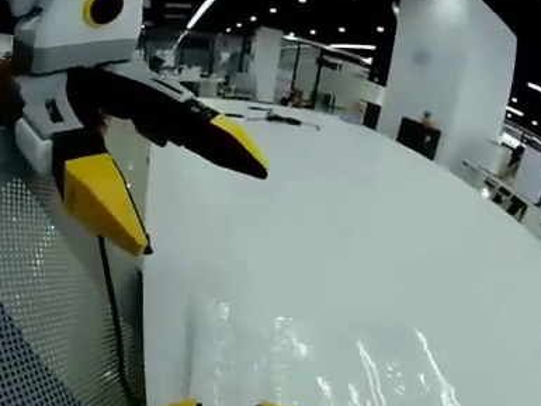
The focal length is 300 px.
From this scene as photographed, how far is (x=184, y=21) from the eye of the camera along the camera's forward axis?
5578mm

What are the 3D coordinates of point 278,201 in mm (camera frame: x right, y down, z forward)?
(12, -2, 434)

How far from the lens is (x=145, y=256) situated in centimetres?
26.3

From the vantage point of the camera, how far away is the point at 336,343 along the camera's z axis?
214mm

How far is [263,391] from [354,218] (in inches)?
12.64

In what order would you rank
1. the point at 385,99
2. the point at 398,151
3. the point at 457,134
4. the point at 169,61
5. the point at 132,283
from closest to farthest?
the point at 132,283
the point at 398,151
the point at 457,134
the point at 385,99
the point at 169,61

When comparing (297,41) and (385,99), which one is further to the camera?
(297,41)

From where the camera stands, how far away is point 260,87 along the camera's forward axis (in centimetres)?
614.1

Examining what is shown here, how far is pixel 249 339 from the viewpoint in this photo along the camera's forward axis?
0.201 m

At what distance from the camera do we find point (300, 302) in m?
0.250

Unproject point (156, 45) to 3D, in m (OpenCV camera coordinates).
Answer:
(-2.335, -3.678, 5.681)

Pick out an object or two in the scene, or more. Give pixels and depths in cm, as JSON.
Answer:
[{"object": "bag", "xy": [352, 385], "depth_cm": 17.9}]

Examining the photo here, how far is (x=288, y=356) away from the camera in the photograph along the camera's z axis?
19.4 centimetres

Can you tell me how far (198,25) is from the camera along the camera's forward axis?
5717mm

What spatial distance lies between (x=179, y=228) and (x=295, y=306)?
0.516ft

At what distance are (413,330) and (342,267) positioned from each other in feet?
0.343

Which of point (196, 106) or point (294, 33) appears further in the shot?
point (294, 33)

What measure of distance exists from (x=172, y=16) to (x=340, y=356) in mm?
7188
